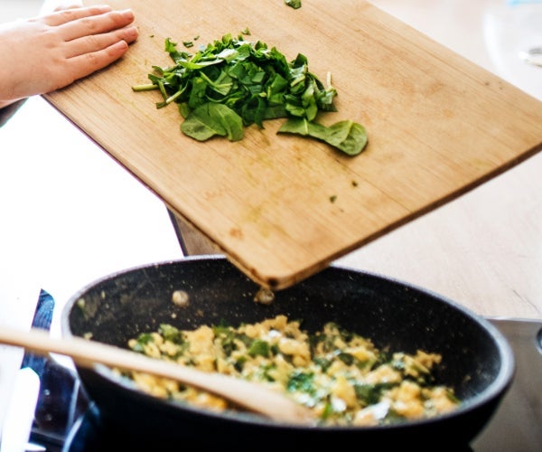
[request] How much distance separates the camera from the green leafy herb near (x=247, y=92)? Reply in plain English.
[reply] The green leafy herb near (x=247, y=92) appears at a camera distance of 90.9 centimetres.
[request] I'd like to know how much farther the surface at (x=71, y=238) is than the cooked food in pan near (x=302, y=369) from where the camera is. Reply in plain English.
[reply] The surface at (x=71, y=238) sits deeper in the scene than the cooked food in pan near (x=302, y=369), by 25.6 centimetres.
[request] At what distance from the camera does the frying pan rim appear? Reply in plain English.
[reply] Looking through the camera, the frying pan rim is about 67.3 centimetres away.
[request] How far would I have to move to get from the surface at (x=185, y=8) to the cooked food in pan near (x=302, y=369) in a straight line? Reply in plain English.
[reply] Taking depth into account, the surface at (x=185, y=8) and the cooked food in pan near (x=302, y=369) are 39.0 centimetres apart.
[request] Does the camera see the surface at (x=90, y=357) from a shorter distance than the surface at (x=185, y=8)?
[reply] Yep.
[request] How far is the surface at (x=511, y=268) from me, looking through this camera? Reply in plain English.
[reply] The camera depth at the surface at (x=511, y=268) is 105.3 centimetres.
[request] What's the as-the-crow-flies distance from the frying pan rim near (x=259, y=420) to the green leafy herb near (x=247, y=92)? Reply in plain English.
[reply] Between the frying pan rim near (x=259, y=420) and the green leafy herb near (x=247, y=92), the distance is 31.6 centimetres.
